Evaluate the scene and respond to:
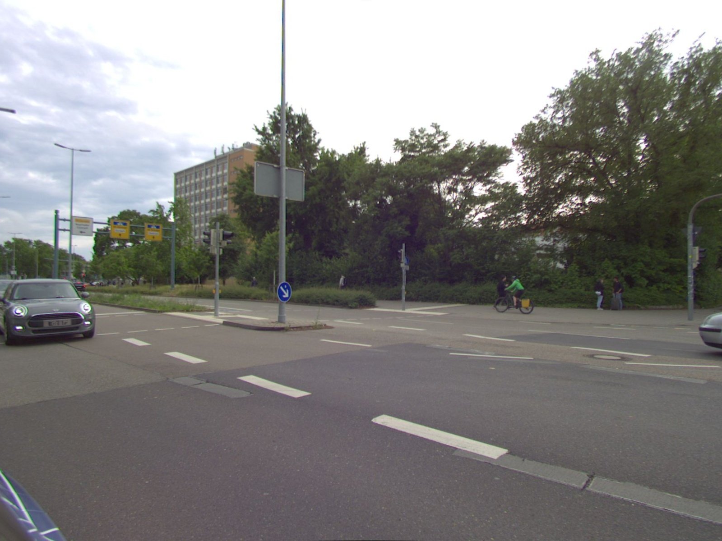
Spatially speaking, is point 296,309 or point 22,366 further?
point 296,309

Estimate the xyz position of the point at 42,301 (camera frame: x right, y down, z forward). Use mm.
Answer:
(-7590, 714, 10894)

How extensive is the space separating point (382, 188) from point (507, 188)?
11645 mm

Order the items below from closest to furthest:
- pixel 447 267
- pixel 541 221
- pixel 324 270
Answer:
1. pixel 541 221
2. pixel 447 267
3. pixel 324 270

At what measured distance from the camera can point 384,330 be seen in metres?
13.6

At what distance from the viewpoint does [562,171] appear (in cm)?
2848

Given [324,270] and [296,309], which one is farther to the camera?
[324,270]

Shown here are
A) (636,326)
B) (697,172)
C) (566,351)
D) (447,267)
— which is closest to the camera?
(566,351)

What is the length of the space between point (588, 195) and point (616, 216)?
2036 mm

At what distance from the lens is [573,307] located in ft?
81.5

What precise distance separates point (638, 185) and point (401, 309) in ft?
49.4

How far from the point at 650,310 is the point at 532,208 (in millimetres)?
10108

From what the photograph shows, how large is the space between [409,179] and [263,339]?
2164 centimetres

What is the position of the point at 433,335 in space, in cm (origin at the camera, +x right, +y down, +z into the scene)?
(196, 171, 1209)

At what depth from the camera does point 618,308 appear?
2385 cm

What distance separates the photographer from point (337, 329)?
13514 mm

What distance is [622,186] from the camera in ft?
90.3

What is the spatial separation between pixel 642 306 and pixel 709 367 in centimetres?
2042

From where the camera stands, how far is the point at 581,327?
1630cm

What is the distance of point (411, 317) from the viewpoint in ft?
68.4

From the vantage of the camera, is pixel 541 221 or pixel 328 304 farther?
pixel 541 221

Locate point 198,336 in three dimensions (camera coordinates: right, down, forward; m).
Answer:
(-4.23, 1.66, 11.83)

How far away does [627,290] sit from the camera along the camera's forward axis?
25.9 meters
